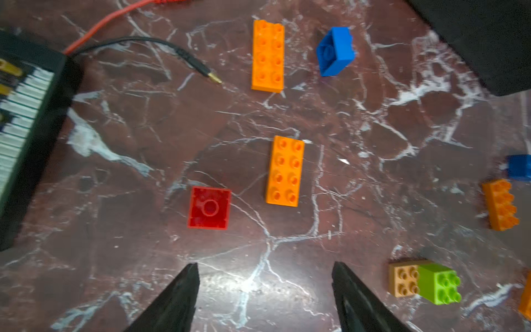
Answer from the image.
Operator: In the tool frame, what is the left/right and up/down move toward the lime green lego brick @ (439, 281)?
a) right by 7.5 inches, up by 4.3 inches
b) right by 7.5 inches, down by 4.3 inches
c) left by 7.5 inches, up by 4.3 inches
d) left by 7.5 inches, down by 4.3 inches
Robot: b
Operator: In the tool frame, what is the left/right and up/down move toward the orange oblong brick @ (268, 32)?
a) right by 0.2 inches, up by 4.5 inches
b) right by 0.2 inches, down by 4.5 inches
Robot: a
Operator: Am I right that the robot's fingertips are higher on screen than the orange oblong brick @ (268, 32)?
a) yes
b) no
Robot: b
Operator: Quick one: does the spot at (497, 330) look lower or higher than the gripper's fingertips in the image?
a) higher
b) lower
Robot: b
